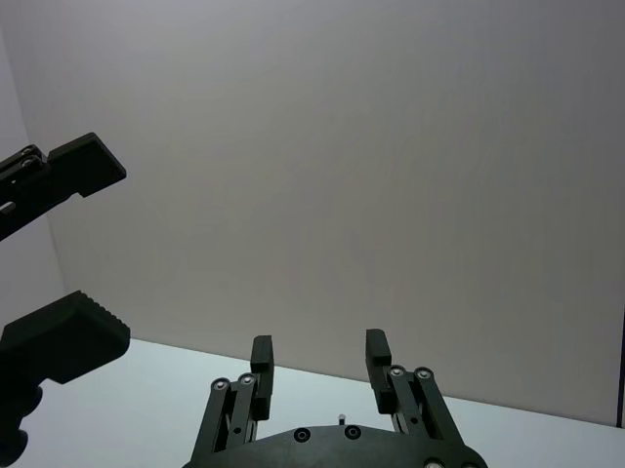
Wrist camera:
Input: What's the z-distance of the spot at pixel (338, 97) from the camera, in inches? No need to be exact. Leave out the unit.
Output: 19
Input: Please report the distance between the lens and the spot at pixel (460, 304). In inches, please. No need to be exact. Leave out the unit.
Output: 18
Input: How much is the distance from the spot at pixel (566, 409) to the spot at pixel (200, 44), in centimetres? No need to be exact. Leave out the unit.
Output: 66
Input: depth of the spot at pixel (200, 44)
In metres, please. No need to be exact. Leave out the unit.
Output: 0.54
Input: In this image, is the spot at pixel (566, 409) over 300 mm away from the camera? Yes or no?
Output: Yes.
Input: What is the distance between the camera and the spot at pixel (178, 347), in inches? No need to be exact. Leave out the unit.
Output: 28
